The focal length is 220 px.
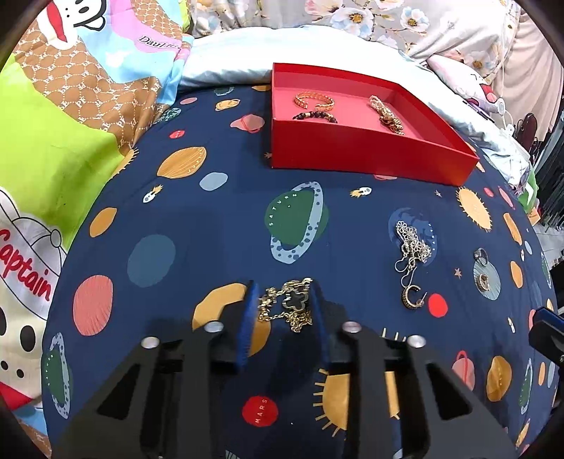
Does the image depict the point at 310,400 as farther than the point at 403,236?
No

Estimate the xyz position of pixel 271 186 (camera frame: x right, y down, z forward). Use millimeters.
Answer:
(-9, -35, 175)

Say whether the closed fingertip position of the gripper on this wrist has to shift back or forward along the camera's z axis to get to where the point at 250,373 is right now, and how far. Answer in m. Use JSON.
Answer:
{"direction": "back", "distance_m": 0.033}

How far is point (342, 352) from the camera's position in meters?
0.066

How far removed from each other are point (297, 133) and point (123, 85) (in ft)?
1.011

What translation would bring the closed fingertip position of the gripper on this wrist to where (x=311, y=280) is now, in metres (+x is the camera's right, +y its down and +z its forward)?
(0.019, -0.003, 0.001)

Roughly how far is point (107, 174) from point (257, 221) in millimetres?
191

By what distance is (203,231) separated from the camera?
147 millimetres

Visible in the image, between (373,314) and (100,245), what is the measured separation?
8.34 inches

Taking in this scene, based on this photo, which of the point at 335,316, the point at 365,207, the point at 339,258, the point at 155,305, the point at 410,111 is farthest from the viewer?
the point at 410,111

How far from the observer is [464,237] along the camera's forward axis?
161 mm

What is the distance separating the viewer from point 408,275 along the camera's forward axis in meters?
0.137

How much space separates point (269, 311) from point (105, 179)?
8.84 inches

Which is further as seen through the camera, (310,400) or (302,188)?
(302,188)

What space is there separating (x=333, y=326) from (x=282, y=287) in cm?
5.4

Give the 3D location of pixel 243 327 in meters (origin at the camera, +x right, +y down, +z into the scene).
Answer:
(-0.016, 0.039, 0.080)

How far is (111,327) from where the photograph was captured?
0.099 m

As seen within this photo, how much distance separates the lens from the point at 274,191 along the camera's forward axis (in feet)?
0.566

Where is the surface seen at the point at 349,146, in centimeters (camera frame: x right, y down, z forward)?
(5.7, -7.0, 16.8)

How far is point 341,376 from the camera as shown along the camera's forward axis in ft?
0.324

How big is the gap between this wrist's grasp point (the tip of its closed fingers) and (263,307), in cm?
1.8

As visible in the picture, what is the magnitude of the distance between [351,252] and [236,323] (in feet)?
0.314

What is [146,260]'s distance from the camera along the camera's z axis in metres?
0.130

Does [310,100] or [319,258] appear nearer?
[319,258]

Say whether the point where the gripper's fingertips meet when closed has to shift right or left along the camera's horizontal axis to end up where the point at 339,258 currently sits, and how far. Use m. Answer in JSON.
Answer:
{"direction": "right", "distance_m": 0.039}

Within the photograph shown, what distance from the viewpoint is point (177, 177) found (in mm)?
178

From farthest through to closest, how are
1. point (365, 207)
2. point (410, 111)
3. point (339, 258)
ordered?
1. point (410, 111)
2. point (365, 207)
3. point (339, 258)
